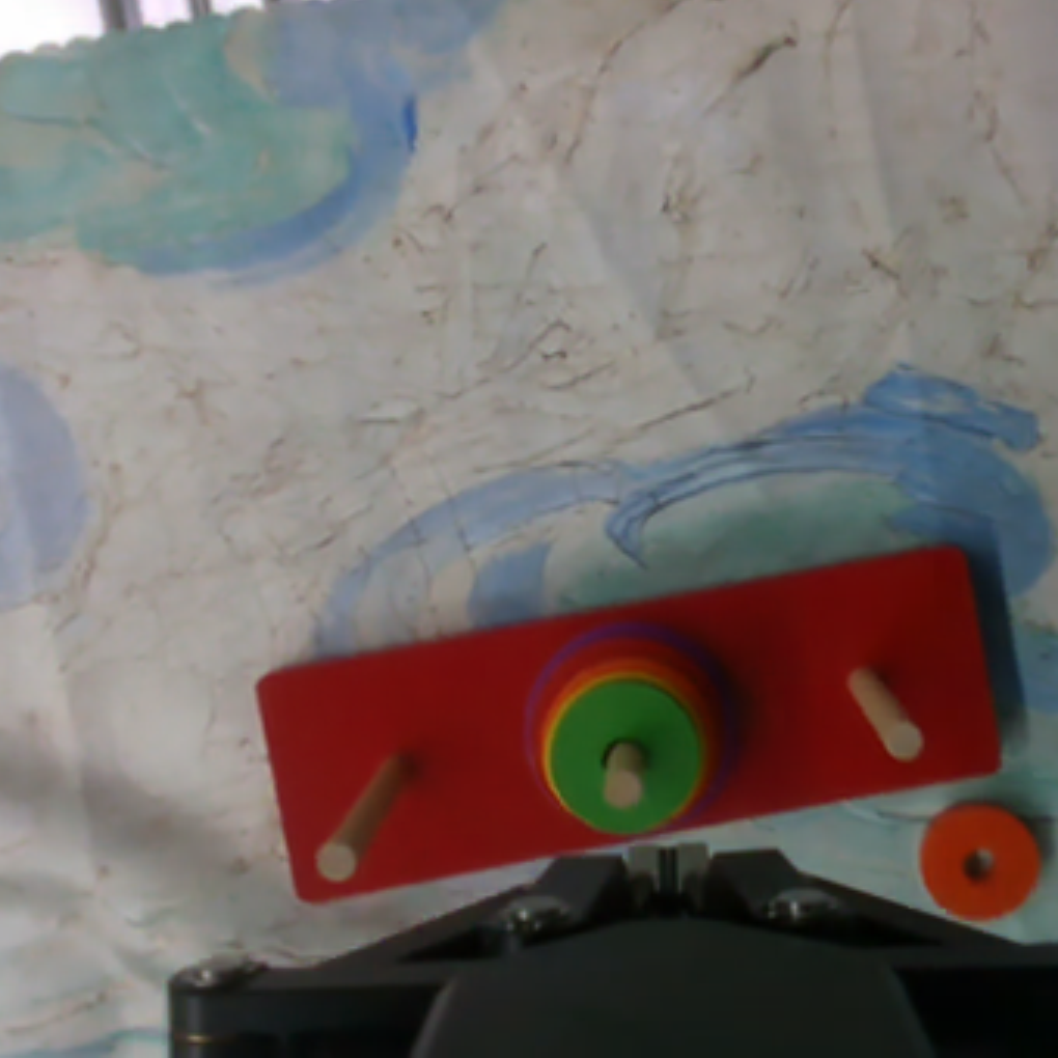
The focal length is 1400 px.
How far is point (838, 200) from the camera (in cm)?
35.2
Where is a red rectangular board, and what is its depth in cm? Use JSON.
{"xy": [791, 698], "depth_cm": 34.8}
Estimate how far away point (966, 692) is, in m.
0.348
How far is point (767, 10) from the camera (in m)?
0.349
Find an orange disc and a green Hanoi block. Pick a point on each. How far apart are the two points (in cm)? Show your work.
Orange disc: pixel (975, 857), depth ≈ 36.0 cm
Green Hanoi block: pixel (623, 754), depth ≈ 30.6 cm
Difference across the image ≈ 9.5 cm
Depth difference = 36.0 − 30.6 = 5.4 cm
Distance = √(difference across the image² + depth difference²) = √(9.5² + 5.4²) = 10.9 cm
